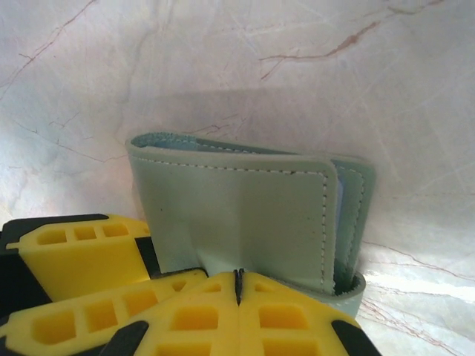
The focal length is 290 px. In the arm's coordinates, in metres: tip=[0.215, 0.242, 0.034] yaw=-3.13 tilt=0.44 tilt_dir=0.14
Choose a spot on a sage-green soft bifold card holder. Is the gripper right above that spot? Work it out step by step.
Sage-green soft bifold card holder: at (279, 214)
Spot straight below the gripper: (247, 273)
Error right in the image: about 0.009 m
Error up in the image: about 0.027 m
Image right, in the arm's axes = (cos(yaw), sin(yaw)) = (cos(-3.13), sin(-3.13)) = (-1.000, -0.012)
Image up, in the arm's axes = (-sin(yaw), cos(yaw)) = (0.012, -1.000)
Move = error right * image right + error up * image up = 0.009 * (-1.000, -0.012) + 0.027 * (0.012, -1.000) = (-0.009, -0.027) m
Goal = tip + move = (0.215, 0.242) + (-0.009, -0.027) = (0.206, 0.215) m
Length of the move = sqrt((-0.009)^2 + (-0.027)^2) = 0.028 m
Lined up (within 0.02 m)? 0.028 >= 0.02, so no
